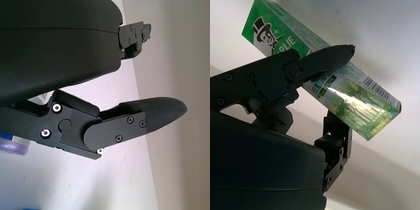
[request] Point (309, 124) or point (417, 93), farther from camera? Tell me briefly.
[reply] For point (309, 124) versus point (417, 93), the deeper object is point (309, 124).
[request] distance from camera to point (400, 143)? Measure in cm. No need to be exact. Tell me briefly.
[reply] Point (400, 143) lies at roughly 40 cm from the camera.
[request] What's the camera depth reading for point (414, 85)? Measure in cm. No need to be exact. Tell me briefly.
[reply] The camera is separated from point (414, 85) by 21 cm.
